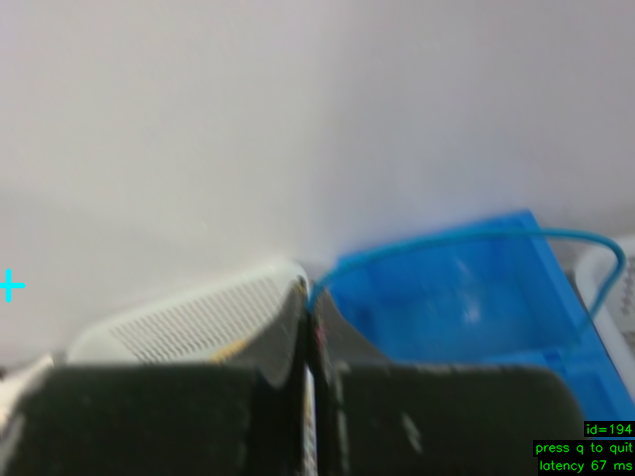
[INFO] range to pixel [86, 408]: 1.3 inches
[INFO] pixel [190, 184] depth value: 14.9 inches
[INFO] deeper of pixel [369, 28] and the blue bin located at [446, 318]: The blue bin located at [446, 318]
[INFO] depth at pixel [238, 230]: 16.9 inches
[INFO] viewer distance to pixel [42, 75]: 11.5 inches
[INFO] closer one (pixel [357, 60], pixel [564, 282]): Pixel [357, 60]
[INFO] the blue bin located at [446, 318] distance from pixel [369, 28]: 13.1 inches
